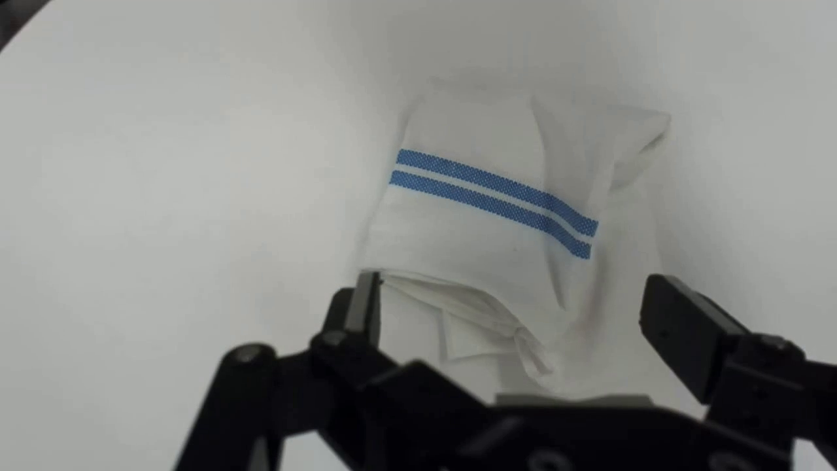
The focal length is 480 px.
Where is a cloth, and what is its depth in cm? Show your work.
Position in the image: (515, 157)
Opposite edges: (453, 357), (548, 93)
Size in pixels = sqrt((548 - 453)^2 + (357 - 93)^2) = 281 px
Physical size ≈ 19.8 cm
Depth = focal length * physical size / size in pixels = 480 * 19.8 / 281 = 33.8 cm
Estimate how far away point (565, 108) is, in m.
0.32
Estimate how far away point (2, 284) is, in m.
0.40
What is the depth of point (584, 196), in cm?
32.1
